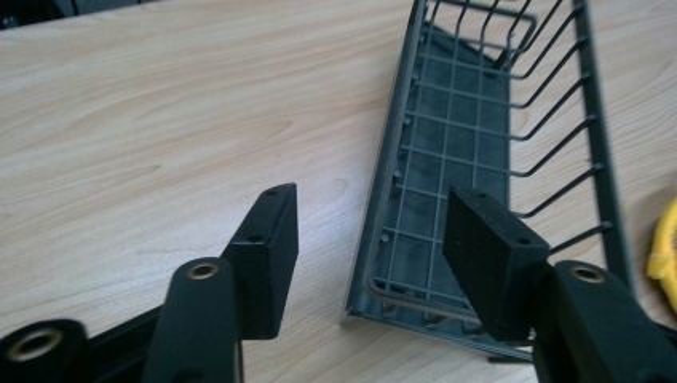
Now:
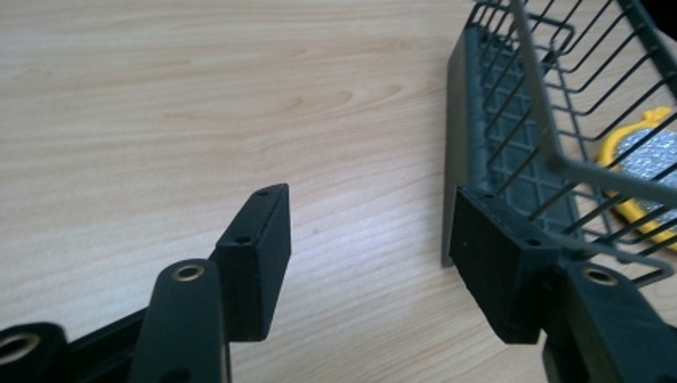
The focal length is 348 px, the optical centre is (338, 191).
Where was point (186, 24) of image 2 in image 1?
[152, 109]
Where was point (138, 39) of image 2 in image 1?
[100, 143]
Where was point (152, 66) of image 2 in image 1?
[119, 181]
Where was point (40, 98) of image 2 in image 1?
[1, 253]
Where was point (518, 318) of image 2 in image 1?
on the gripper
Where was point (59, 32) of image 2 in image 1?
[15, 150]
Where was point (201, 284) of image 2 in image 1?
on the gripper
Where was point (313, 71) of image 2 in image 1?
[302, 153]
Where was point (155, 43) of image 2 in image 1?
[120, 146]
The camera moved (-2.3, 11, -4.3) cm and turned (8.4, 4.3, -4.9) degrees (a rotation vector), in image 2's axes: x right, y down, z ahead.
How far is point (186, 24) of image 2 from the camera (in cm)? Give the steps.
Match in image 1: (152, 109)
Lens distortion: small
Corrected for the turn = (152, 109) rotated by (-8.4, -4.3, 4.9) degrees = (128, 142)
Parallax in y = 142 - 24 = 118 px
Pixels from centre = 142 - 191 = -49 px
Depth = (focal length * move down - pixels from centre * move ahead) / parallax = (348 * 11 - (-49) * (-4.3)) / 118 = (3828 - 210.7) / 118 = 3617.3 / 118 = 30.7 cm
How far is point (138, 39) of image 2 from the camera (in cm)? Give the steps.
Match in image 1: (100, 143)
Lens distortion: small
Corrected for the turn = (100, 143) rotated by (-8.4, -4.3, 4.9) degrees = (66, 171)
Parallax in y = 171 - 39 = 132 px
Pixels from centre = 171 - 191 = -20 px
Depth = (focal length * move down - pixels from centre * move ahead) / parallax = (348 * 11 - (-20) * (-4.3)) / 132 = (3828 - 86) / 132 = 3742 / 132 = 28.3 cm
